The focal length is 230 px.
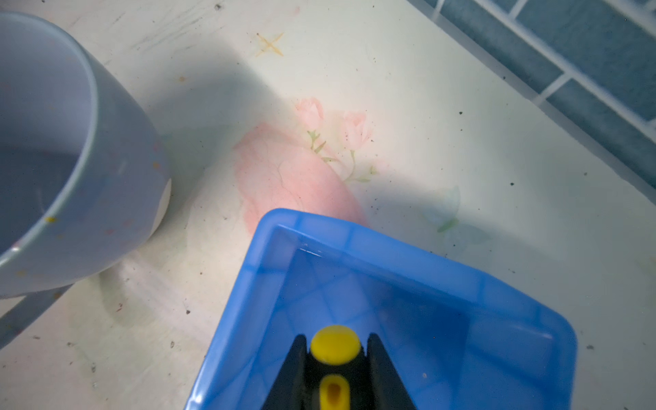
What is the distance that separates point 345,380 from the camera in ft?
0.229

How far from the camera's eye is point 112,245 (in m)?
0.106

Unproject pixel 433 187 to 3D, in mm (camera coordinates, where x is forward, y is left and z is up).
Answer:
(171, -76, 16)

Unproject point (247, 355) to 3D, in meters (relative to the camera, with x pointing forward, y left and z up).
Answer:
(0.119, 0.043, -0.070)

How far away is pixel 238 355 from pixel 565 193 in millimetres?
241

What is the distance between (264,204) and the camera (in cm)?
16.5

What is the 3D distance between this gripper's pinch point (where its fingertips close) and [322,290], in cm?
5.7

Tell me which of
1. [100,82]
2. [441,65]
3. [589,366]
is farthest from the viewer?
[441,65]

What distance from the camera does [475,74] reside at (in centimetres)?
19.8

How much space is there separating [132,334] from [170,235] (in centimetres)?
6.1

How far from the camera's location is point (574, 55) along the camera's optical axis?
0.171m

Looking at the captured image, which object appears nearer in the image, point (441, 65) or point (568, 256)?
point (568, 256)

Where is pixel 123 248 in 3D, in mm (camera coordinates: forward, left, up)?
(115, 104, -18)

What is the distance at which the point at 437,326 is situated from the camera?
146 mm

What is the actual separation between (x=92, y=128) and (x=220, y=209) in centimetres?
8.2

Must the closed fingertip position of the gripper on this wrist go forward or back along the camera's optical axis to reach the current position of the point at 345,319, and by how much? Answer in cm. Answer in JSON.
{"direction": "forward", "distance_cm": 5.3}

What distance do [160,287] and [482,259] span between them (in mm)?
218

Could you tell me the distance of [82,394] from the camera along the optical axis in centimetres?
13.8

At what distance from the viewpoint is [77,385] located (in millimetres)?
139

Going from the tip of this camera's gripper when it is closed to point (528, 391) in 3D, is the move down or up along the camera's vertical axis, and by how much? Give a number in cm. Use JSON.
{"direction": "down", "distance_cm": 2.1}

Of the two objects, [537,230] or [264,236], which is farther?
[537,230]

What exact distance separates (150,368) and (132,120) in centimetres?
13.6

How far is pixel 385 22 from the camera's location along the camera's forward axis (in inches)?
8.14

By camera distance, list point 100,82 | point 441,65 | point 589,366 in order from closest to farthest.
point 100,82
point 589,366
point 441,65

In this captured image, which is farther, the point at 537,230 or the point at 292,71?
the point at 292,71

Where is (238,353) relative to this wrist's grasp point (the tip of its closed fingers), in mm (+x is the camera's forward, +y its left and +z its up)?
(10, 41, -10)

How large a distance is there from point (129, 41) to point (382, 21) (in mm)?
221
